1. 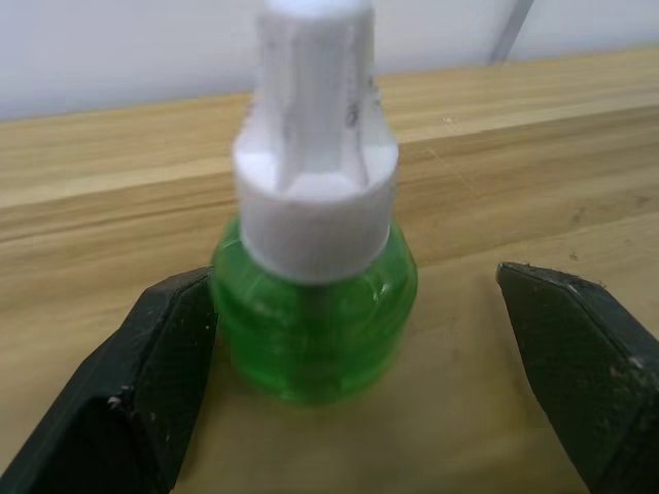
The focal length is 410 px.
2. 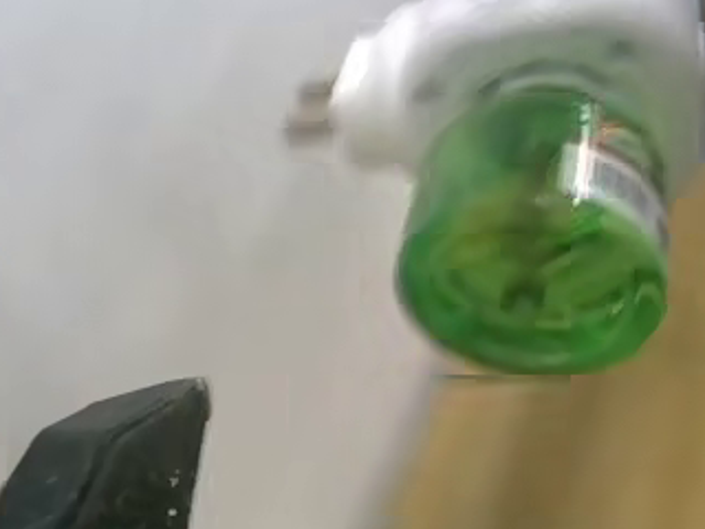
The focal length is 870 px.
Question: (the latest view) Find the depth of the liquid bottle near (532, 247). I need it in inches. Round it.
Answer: 5

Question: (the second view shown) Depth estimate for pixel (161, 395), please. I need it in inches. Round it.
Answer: 4

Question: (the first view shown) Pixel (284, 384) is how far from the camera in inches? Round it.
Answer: 3

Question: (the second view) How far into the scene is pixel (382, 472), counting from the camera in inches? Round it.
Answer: 17

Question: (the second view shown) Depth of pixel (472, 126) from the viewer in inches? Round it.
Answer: 6

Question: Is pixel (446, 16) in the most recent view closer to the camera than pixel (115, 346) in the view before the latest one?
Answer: no

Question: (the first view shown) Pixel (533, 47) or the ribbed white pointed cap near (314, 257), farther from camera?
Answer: pixel (533, 47)

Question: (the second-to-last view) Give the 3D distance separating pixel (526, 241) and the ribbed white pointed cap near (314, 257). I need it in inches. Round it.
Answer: 3

